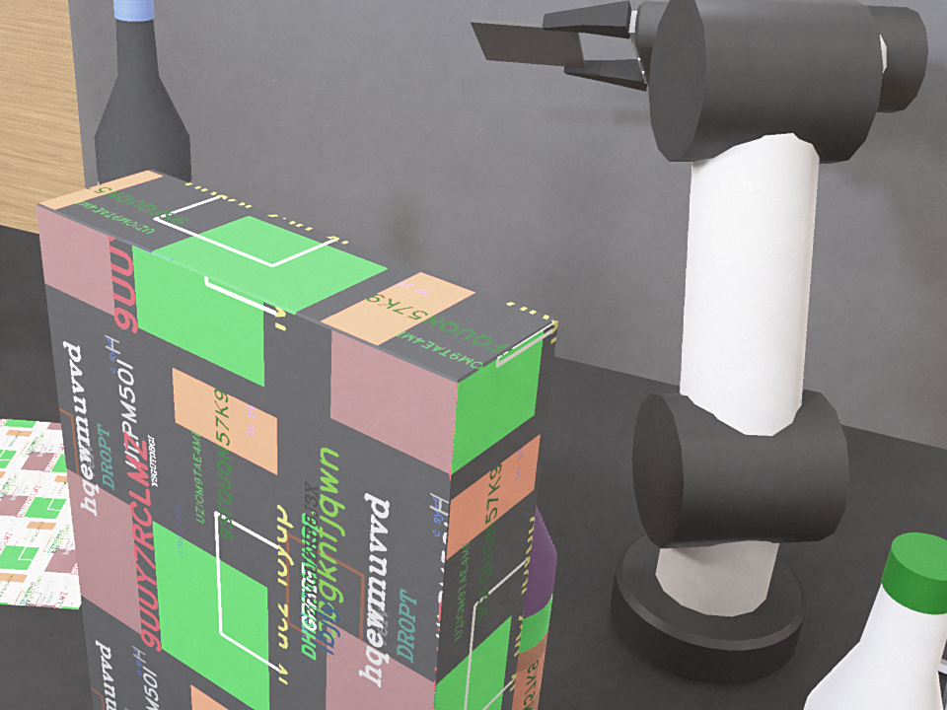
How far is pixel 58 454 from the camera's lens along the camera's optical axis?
87.9 cm

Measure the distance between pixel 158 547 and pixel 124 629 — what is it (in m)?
0.068

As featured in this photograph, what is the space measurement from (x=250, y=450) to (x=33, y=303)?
29.03 inches

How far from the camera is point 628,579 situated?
0.743 m

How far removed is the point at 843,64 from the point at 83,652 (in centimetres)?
55.1

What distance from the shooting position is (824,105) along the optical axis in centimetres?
62.8

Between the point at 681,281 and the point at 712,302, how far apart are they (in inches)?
28.36

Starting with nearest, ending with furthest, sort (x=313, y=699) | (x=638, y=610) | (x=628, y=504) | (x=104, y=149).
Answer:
(x=313, y=699) → (x=638, y=610) → (x=628, y=504) → (x=104, y=149)

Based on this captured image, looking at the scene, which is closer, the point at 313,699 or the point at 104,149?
the point at 313,699

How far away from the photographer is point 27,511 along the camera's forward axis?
0.816 meters

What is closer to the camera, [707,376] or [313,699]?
[313,699]

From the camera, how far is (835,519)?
2.236 feet

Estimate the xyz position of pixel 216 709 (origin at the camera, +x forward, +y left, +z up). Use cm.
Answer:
(51.9, 11.4, -15.8)

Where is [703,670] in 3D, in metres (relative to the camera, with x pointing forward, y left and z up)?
(0.707, -0.139, -0.191)

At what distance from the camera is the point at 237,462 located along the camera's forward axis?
44.4 cm

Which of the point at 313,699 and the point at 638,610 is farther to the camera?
the point at 638,610

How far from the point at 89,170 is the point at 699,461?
120.1 cm

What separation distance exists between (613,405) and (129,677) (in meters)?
0.540

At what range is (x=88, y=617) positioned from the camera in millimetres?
560

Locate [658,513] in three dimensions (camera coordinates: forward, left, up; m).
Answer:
(0.696, -0.110, -0.094)

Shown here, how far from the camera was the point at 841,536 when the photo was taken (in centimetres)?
85.9

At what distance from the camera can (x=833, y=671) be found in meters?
0.505

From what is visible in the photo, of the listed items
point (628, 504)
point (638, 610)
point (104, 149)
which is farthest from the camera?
point (104, 149)
